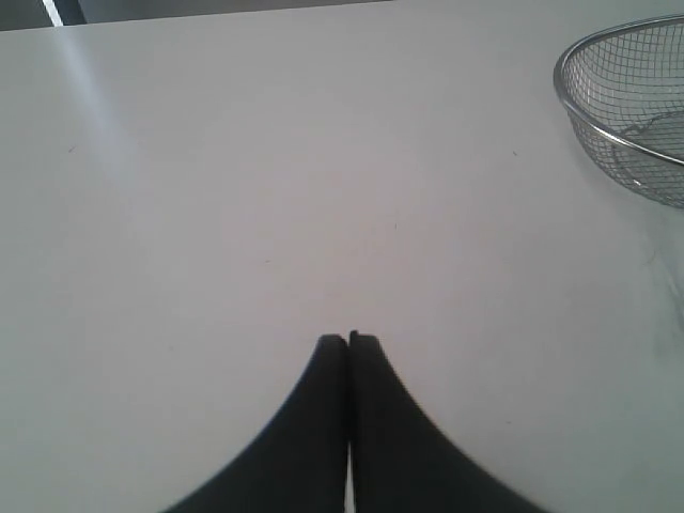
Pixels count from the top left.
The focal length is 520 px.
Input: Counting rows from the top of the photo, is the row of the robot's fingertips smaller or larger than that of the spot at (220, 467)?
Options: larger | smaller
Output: smaller
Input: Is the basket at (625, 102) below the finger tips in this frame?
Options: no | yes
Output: no
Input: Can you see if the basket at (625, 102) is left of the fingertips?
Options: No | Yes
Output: No
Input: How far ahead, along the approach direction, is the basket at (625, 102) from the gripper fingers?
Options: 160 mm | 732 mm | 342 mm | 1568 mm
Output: 342 mm
